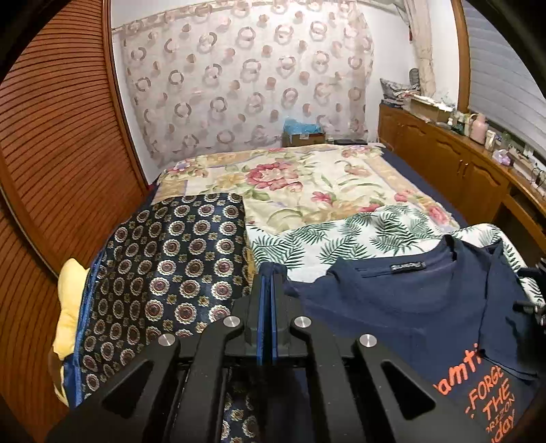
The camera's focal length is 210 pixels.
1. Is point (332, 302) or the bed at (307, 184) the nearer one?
Should be point (332, 302).
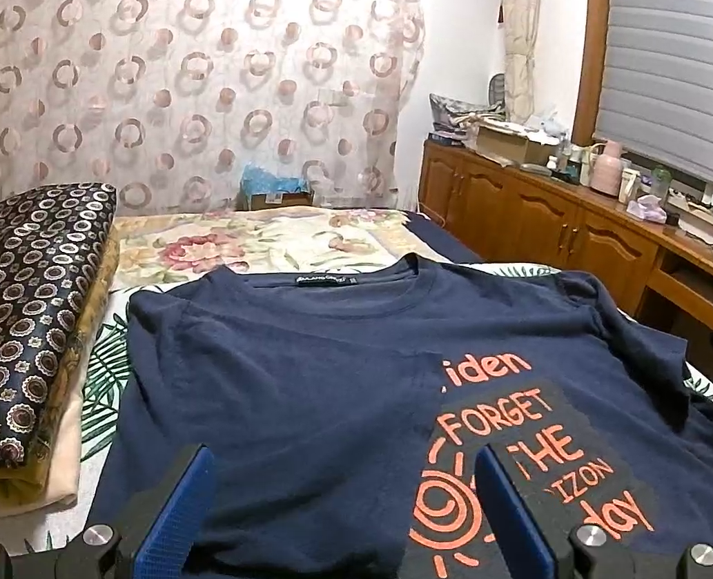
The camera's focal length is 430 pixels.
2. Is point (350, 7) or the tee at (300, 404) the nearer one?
Should be the tee at (300, 404).
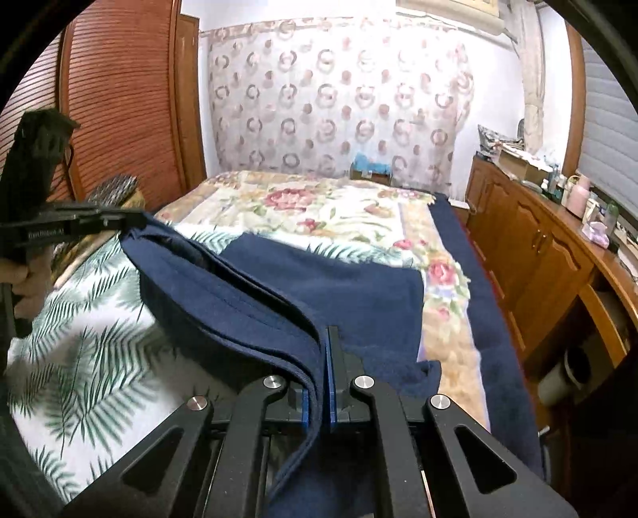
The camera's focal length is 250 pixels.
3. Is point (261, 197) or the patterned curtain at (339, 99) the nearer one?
Should be point (261, 197).
